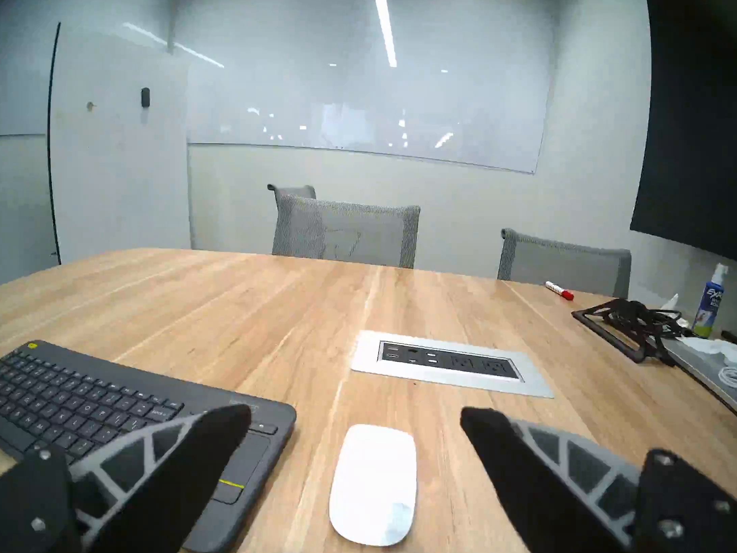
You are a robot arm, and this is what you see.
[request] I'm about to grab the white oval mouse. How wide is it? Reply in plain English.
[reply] In reality, the white oval mouse is 0.062 m wide.
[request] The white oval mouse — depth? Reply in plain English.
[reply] Seen from the camera, the white oval mouse lies at a depth of 0.224 m.
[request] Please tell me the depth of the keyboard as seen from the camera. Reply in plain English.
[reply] Along the camera's viewing axis, the keyboard is 0.253 m out.
